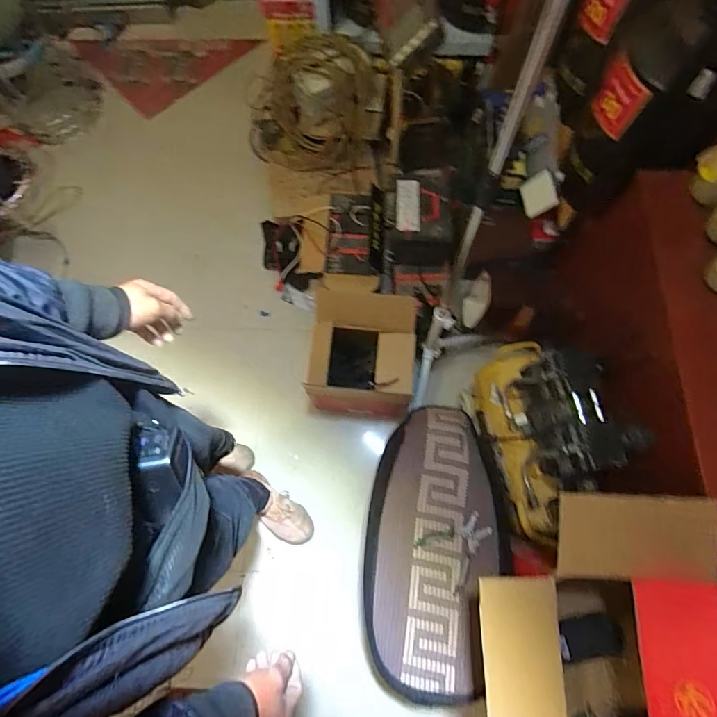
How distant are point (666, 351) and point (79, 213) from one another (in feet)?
6.61

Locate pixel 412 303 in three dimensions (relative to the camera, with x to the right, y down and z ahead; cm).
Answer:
(15.3, -15.5, 118.1)

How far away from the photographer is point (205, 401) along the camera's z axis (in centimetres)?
140.7

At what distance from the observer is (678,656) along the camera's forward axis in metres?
0.72

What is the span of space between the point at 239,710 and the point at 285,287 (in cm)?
127.1

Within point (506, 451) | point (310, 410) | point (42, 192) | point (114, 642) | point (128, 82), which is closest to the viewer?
point (114, 642)

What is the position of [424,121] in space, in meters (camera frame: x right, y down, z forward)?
(0.233, -0.841, 1.474)

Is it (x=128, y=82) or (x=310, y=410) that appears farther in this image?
(x=128, y=82)

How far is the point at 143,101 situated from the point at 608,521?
2.29m

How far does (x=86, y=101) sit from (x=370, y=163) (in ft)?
4.26

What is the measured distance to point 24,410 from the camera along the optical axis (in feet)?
0.94

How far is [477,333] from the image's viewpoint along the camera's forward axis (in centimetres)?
133.6

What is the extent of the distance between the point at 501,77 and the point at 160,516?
1.76 metres

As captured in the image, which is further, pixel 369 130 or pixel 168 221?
pixel 168 221

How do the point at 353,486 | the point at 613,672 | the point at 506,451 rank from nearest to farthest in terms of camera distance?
the point at 613,672 → the point at 506,451 → the point at 353,486

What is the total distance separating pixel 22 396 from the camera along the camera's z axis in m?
0.30

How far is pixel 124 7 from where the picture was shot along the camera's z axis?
1826mm

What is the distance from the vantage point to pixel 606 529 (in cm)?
71.3

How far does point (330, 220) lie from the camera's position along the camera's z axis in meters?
1.39

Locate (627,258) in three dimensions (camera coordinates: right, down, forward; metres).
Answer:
(0.676, -0.252, 1.041)

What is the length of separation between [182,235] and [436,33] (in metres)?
1.19

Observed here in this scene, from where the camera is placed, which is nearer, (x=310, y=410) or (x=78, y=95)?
(x=310, y=410)

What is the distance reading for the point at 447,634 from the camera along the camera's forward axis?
0.87 meters
